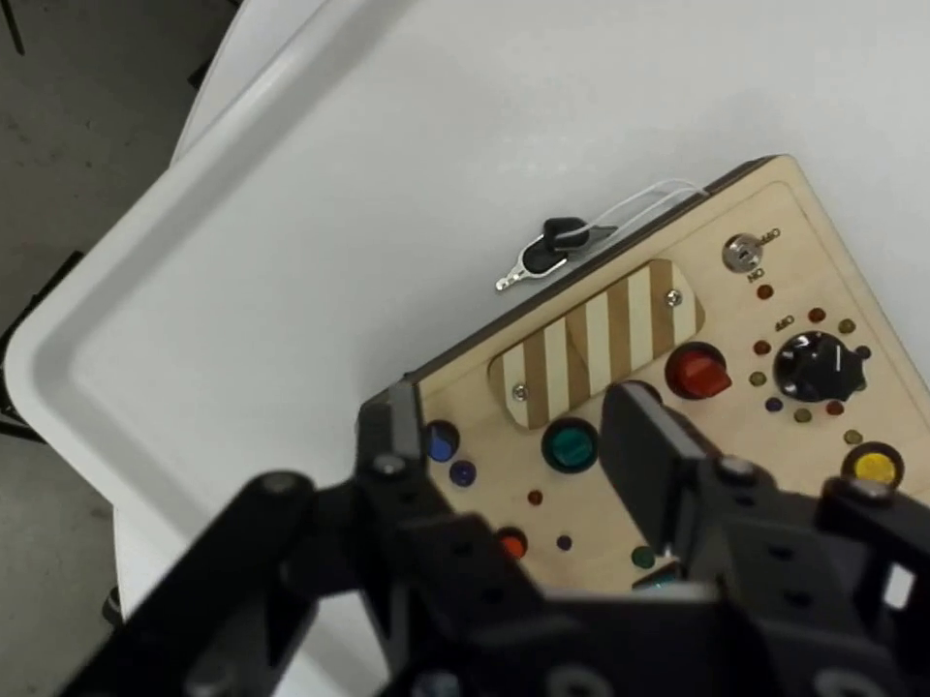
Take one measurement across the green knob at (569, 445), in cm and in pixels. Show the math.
Actual span: about 2.2 cm
Opposite edges: (569, 417), (569, 473)
Span in pixels = 473 - 417 = 56 px
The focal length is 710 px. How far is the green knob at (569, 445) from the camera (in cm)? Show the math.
Depth = focal length * actual span / span in pixels = 710 * 2.2 / 56 = 27.9 cm
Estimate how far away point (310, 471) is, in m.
0.33
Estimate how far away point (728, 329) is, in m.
0.27
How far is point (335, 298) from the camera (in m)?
0.31
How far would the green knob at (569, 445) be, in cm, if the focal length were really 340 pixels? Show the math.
Depth = focal length * actual span / span in pixels = 340 * 2.2 / 56 = 13.4 cm
